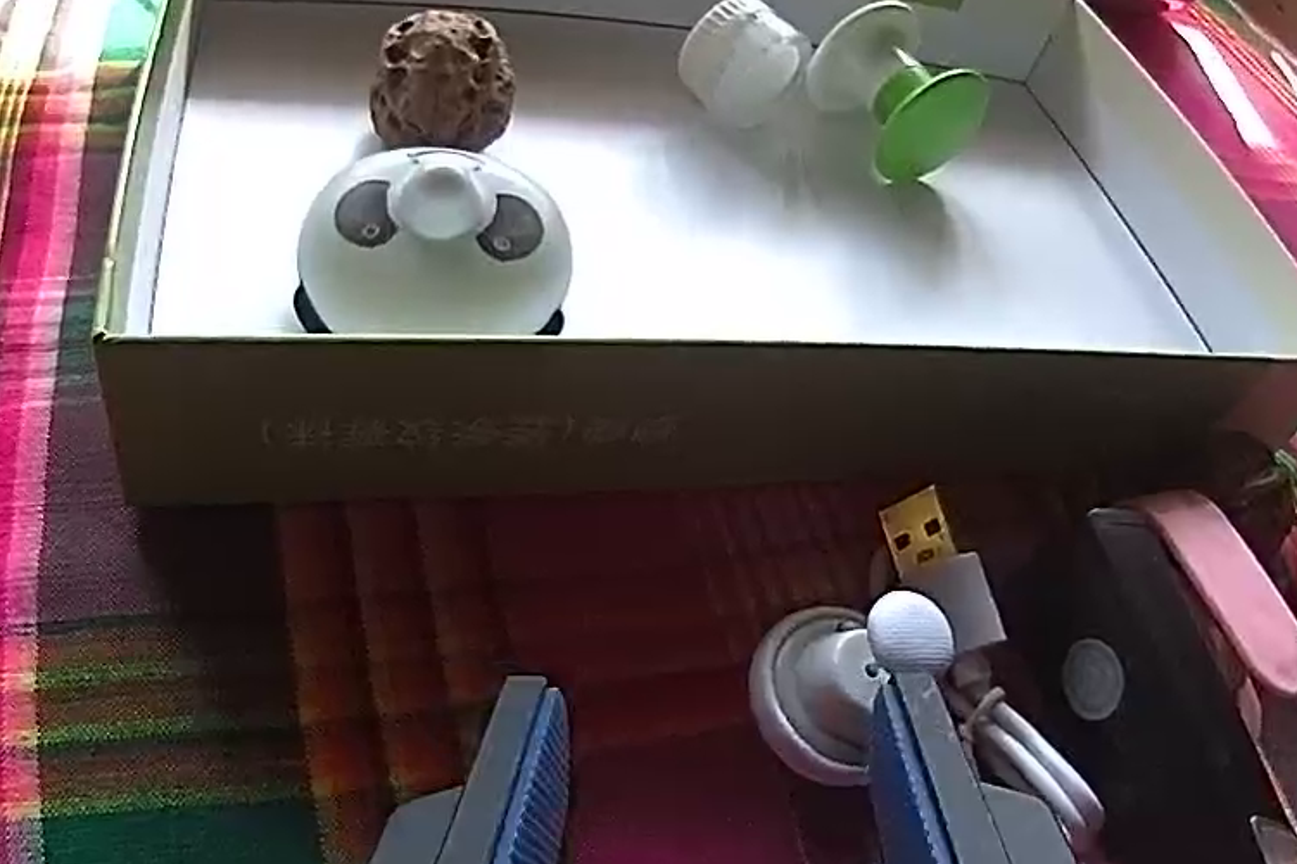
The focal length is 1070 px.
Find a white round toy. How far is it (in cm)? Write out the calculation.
Pixel: (413, 239)
Endpoints: (299, 241), (569, 241)
Apparent size = 569 - 299 = 270 px
Physical size ≈ 4.4 cm
Depth = focal length × physical size / apparent size = 1070 × 4.4 / 270 = 17.4 cm
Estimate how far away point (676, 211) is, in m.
0.21
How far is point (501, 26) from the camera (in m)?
0.24
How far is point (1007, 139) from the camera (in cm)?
28.1
